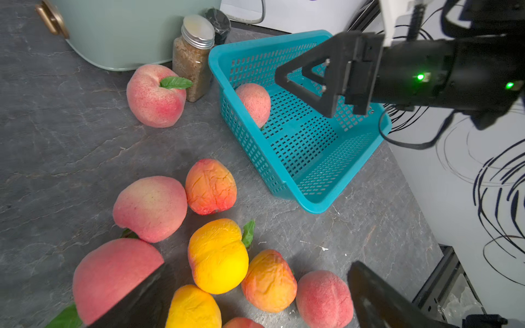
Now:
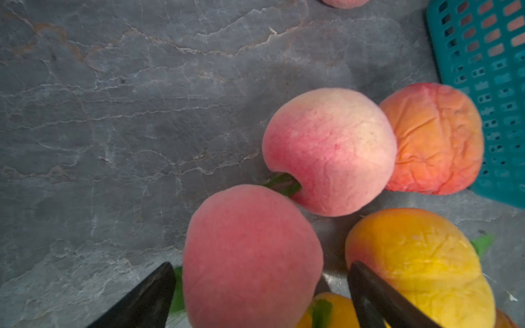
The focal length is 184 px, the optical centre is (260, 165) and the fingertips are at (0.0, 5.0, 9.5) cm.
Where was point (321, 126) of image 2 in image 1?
[127, 201]
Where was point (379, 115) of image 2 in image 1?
[160, 186]
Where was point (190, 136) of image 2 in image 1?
[67, 225]
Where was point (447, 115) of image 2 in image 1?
[206, 173]
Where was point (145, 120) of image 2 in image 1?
[30, 226]
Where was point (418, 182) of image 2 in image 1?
[205, 207]
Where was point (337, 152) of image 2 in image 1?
[136, 210]
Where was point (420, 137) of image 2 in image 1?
[197, 186]
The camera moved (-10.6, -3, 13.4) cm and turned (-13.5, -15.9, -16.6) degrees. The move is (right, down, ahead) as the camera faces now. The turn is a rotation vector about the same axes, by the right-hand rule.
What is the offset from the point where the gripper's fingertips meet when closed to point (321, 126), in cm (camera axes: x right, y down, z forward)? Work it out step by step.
In image 1: (127, 201)
Lens distortion: small
Without the rotation = (127, 201) rotated by (13.5, 15.9, 16.6) degrees = (194, 128)
Shift in x = 194 - 321 = -127 px
Pixels from centre = 194 - 260 = -66 px
Depth = (focal length * move right - pixels from centre * move ahead) / shift = (184 * (-10.6) - (-66) * 13.4) / (-127) = (-1950.4 - (-884.4)) / (-127) = -1066 / (-127) = 8.4 cm
Right of the camera = (x - centre x) * depth / focal length = (321 - 260) * 8.4 / 184 = 2.8 cm
Down from the camera = (y - centre y) * depth / focal length = (126 - 165) * 8.4 / 184 = -1.8 cm
From the fingertips = (right, down, depth) - fingertips = (2.8, -1.8, 8.4) - (0.0, 5.0, 9.5) = (2.8, -6.8, -1.1) cm
If I closed now, would that point be between the fingertips? no
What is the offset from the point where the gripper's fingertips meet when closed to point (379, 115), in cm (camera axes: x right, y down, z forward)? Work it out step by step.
In image 1: (160, 186)
Lens distortion: small
Without the rotation = (160, 186) rotated by (13.5, 15.9, 16.6) degrees = (222, 123)
Shift in x = 222 - 379 = -157 px
Pixels from centre = 222 - 260 = -38 px
Depth = (focal length * move right - pixels from centre * move ahead) / shift = (184 * (-10.6) - (-38) * 13.4) / (-157) = (-1950.4 - (-509.2)) / (-157) = -1441.2 / (-157) = 9.2 cm
Right of the camera = (x - centre x) * depth / focal length = (379 - 260) * 9.2 / 184 = 6.0 cm
Down from the camera = (y - centre y) * depth / focal length = (115 - 165) * 9.2 / 184 = -2.5 cm
From the fingertips = (right, down, depth) - fingertips = (6.0, -2.5, 9.2) - (0.0, 5.0, 9.5) = (6.0, -7.5, -0.3) cm
If I closed now, would that point be between the fingertips? no
